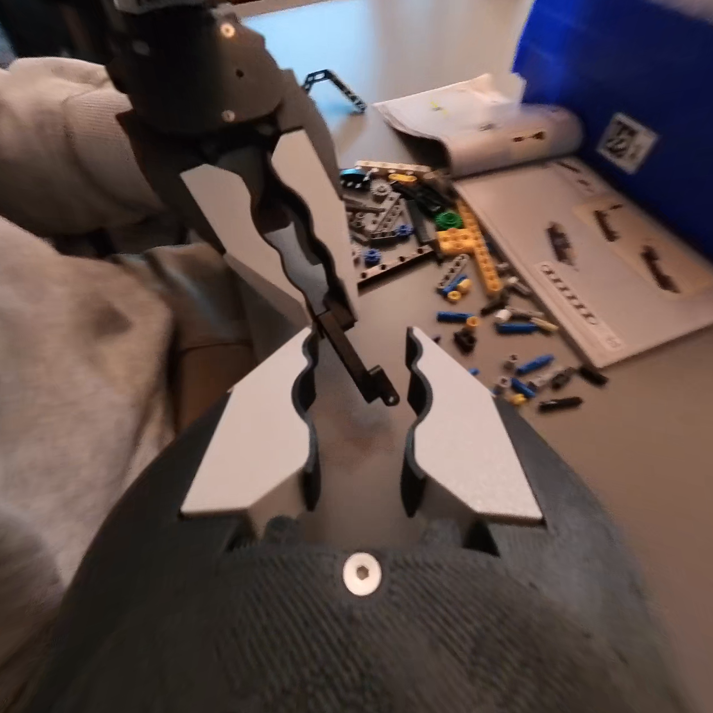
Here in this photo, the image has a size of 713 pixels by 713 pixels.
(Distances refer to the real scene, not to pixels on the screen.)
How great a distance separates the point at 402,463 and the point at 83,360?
0.177 meters

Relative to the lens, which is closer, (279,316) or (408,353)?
(408,353)

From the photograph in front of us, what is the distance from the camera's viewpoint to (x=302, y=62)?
425 millimetres

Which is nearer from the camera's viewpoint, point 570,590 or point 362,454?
point 570,590

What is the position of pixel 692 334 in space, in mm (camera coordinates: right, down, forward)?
(216, -14, 196)

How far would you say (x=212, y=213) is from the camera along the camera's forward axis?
0.501ft

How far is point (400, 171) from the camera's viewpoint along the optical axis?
0.950 ft

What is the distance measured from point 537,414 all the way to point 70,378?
249 millimetres

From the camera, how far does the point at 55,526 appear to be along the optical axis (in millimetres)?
141

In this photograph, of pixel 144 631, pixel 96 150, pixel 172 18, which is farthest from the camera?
pixel 96 150

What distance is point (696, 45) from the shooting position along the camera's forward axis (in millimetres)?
186

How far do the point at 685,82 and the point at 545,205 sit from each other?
0.097 m

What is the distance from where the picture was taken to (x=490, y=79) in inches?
14.00

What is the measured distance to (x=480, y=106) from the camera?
0.334 m

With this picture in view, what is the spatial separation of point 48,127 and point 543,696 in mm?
339

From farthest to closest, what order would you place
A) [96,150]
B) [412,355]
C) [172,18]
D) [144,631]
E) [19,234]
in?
1. [96,150]
2. [19,234]
3. [172,18]
4. [412,355]
5. [144,631]

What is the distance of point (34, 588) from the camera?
12.2 centimetres

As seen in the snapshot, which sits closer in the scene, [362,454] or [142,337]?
[362,454]

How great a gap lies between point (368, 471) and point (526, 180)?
27.5 centimetres

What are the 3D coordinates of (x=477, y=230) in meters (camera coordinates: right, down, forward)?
(0.099, -0.102, 0.251)

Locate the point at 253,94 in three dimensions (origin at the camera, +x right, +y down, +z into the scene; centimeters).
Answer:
(-5.0, -12.8, 15.5)

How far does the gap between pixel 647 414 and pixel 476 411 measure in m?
0.162

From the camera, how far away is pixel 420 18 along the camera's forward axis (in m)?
0.473
